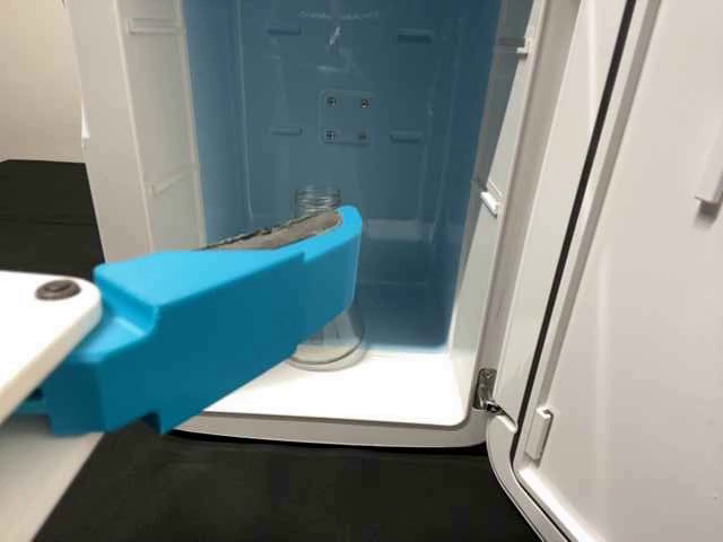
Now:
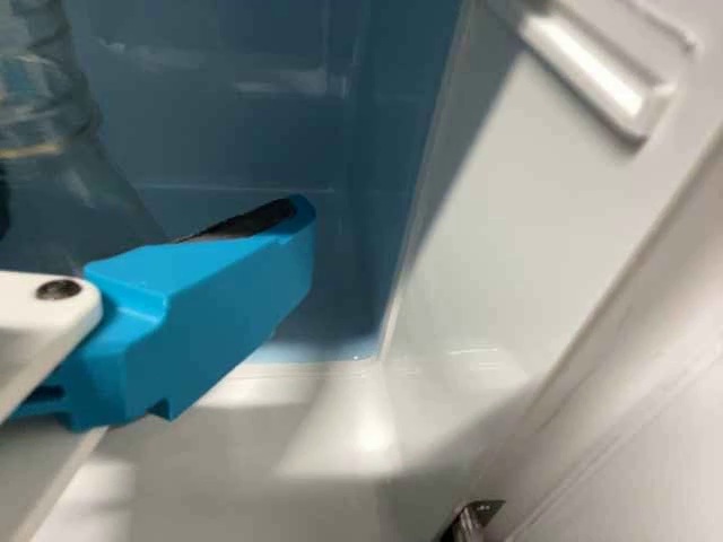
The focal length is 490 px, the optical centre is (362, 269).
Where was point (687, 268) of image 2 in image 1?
[506, 279]
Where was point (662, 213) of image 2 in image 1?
[493, 264]
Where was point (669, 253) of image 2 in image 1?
[500, 275]
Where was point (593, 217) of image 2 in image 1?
[486, 270]
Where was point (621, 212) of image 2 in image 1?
[489, 267]
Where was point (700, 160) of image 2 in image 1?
[496, 251]
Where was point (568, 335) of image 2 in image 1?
[485, 305]
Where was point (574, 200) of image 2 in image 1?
[484, 267]
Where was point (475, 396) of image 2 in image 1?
[471, 346]
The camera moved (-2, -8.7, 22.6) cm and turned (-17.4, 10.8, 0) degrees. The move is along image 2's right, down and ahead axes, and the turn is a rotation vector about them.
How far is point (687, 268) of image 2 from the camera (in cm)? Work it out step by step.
Same point in image 1: (506, 279)
Lens distortion: small
Without the rotation = (506, 279) rotated by (17.4, -10.8, 0) degrees = (413, 128)
Parallax in x = 413 - 687 = -274 px
Pixels from centre = 413 - 362 = 51 px
Depth = (focal length · move right - pixels from centre · move ahead) / parallax = (490 · (-2) - 51 · 22.6) / (-274) = (-980 - 1152.6) / (-274) = -2132.6 / (-274) = 7.8 cm
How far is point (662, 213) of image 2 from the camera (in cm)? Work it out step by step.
Same point in image 1: (493, 264)
Lens distortion: small
Without the rotation = (493, 264) rotated by (17.4, -10.8, 0) degrees = (401, 112)
Parallax in x = 401 - 662 = -261 px
Pixels from centre = 401 - 362 = 39 px
Depth = (focal length · move right - pixels from centre · move ahead) / parallax = (490 · (-2) - 39 · 22.6) / (-261) = (-980 - 881.4) / (-261) = -1861.4 / (-261) = 7.1 cm
